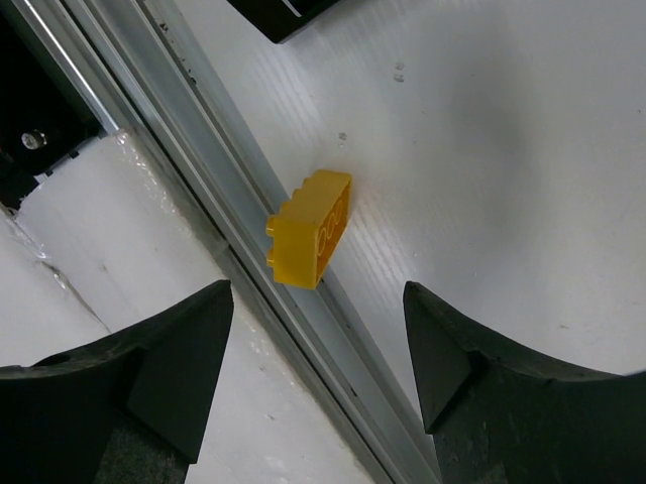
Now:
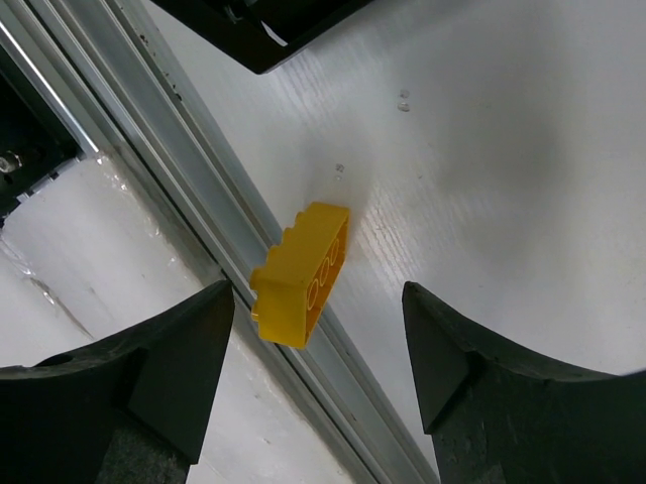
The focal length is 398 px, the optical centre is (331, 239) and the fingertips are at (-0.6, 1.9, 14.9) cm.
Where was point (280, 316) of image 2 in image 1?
[290, 257]
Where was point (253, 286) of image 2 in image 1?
[270, 231]
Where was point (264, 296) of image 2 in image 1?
[277, 239]
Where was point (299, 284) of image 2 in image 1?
[311, 224]
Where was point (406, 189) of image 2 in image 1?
[402, 155]
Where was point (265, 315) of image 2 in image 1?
[280, 259]
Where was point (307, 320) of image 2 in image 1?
[317, 263]
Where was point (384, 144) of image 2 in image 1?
[382, 113]
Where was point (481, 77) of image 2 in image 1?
[466, 49]
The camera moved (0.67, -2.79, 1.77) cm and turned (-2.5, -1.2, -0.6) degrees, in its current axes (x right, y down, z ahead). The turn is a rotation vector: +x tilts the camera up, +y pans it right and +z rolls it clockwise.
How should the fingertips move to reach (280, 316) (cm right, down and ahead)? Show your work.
Same point in image 1: (290, 257)
Lens distortion: small
With the camera's turn undone = (290, 257) rotated by (2.5, 1.2, 0.6) degrees = (298, 239)
Shift in y = 239 - 316 = -77 px
Pixels from centre = 239 - 239 = 0 px
Depth = (focal length · move down - pixels from centre · move ahead) / shift = (398 · (-2.79) - 0 · 1.77) / (-77) = (-1110.42 - 0) / (-77) = -1110.42 / (-77) = 14.4 cm
Right of the camera = (x - centre x) · depth / focal length = (280 - 331) · 14.4 / 398 = -1.8 cm
Down from the camera = (y - centre y) · depth / focal length = (316 - 239) · 14.4 / 398 = 2.8 cm
From the fingertips = (right, down, depth) - fingertips = (-1.8, 2.8, 14.4) - (-0.6, 1.9, 14.9) = (-1.2, 0.9, -0.5) cm
Is that point where the fingertips would close? yes
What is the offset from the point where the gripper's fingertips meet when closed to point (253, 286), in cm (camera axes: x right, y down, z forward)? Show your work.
Same point in image 1: (270, 231)
Lens distortion: small
With the camera's turn undone = (270, 231) rotated by (2.5, 1.2, 0.6) degrees = (279, 213)
Shift in y = 213 - 286 = -73 px
Pixels from centre = 213 - 239 = -26 px
Depth = (focal length · move down - pixels from centre · move ahead) / shift = (398 · (-2.79) - (-26) · 1.77) / (-73) = (-1110.42 - (-46.02)) / (-73) = -1064.4 / (-73) = 14.6 cm
Right of the camera = (x - centre x) · depth / focal length = (253 - 331) · 14.6 / 398 = -2.9 cm
Down from the camera = (y - centre y) · depth / focal length = (286 - 239) · 14.6 / 398 = 1.7 cm
From the fingertips = (right, down, depth) - fingertips = (-2.9, 1.7, 14.6) - (-0.6, 1.9, 14.9) = (-2.3, -0.2, -0.3) cm
Is that point where the fingertips would close? maybe
